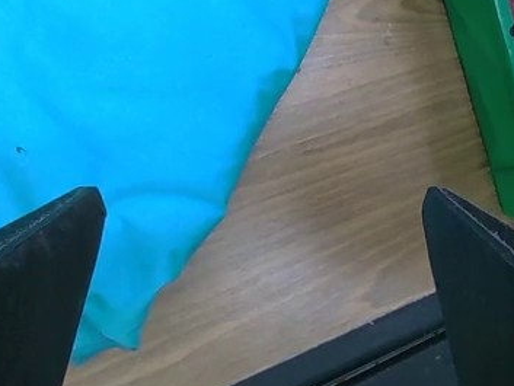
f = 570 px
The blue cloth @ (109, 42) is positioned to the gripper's left.
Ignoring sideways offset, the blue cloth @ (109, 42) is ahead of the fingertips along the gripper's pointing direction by 137 mm.
